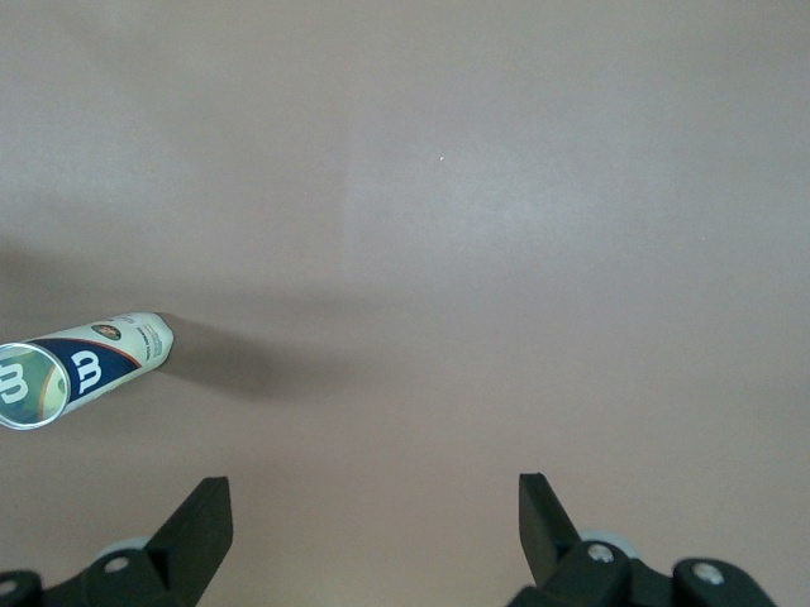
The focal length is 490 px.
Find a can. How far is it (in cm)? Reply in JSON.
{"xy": [55, 372], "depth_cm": 44.9}
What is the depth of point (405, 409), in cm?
62.3
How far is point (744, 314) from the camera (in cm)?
61.0
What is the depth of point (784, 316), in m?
0.610
